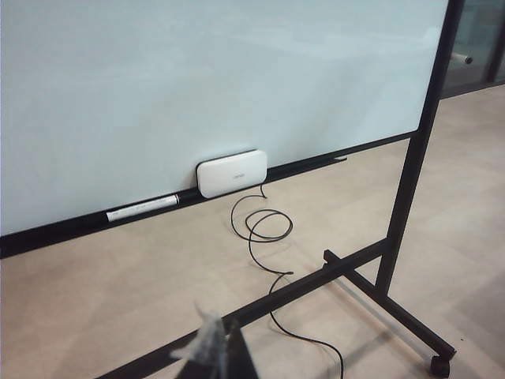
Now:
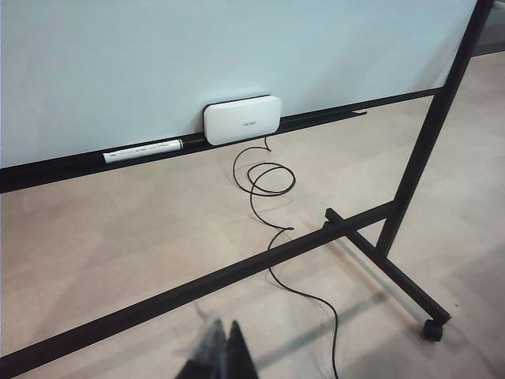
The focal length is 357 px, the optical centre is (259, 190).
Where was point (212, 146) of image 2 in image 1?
[206, 199]
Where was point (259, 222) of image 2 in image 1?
[259, 268]
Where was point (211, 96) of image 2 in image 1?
[202, 154]
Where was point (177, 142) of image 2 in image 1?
[174, 197]
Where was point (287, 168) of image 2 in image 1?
[283, 214]
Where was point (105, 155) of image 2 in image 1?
[108, 214]
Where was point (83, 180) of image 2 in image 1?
[84, 239]
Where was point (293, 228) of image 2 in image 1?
[292, 272]
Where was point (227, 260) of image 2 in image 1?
[229, 310]
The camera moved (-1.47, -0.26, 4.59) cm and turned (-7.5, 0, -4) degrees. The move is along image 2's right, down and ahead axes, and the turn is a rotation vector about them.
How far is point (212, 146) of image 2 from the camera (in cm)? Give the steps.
Same point in image 1: (206, 199)
Lens distortion: small
Corrected for the turn = (206, 199) rotated by (7.5, 0, 4) degrees = (207, 148)
Shift in x = 207 - 212 = -5 px, too small to triangulate
Estimated depth ~ 55.1 cm
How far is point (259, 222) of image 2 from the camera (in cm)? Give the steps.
Same point in image 1: (259, 268)
Lens distortion: small
Corrected for the turn = (259, 268) rotated by (7.5, 0, 4) degrees = (255, 220)
Shift in x = 255 - 259 = -4 px, too small to triangulate
Estimated depth ~ 142.0 cm
